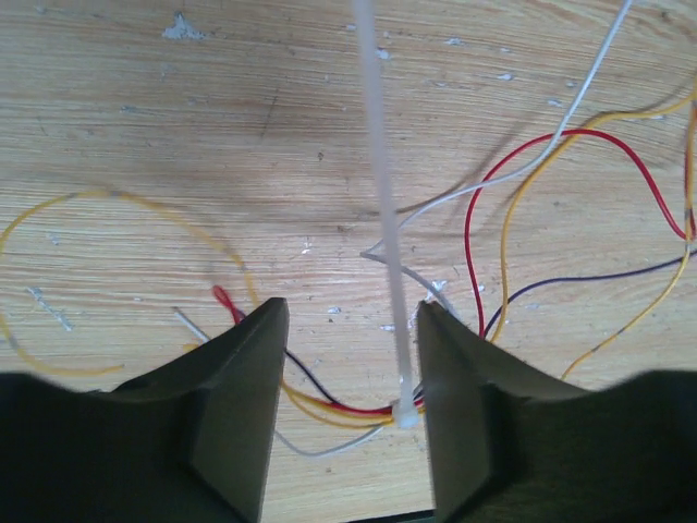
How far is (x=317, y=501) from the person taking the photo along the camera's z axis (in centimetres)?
29.4

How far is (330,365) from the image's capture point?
228mm

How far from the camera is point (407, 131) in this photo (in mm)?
170

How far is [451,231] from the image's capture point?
0.652 feet

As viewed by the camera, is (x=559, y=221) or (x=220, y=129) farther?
(x=559, y=221)

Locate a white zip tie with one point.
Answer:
(383, 218)

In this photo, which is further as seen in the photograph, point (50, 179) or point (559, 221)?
point (559, 221)

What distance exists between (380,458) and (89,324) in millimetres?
194

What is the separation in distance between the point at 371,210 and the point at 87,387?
0.160 m

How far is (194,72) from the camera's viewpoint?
0.144 m

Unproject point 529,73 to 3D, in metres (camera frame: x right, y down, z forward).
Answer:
(0.072, -0.075, 0.167)

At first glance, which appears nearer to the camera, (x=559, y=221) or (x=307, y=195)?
(x=307, y=195)

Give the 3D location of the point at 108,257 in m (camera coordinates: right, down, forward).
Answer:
(-0.098, -0.002, 0.172)

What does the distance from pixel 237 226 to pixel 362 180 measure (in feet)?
0.179

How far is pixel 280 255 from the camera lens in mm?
188

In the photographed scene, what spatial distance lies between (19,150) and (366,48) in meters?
0.126

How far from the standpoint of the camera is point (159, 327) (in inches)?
7.64

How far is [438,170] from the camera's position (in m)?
0.181
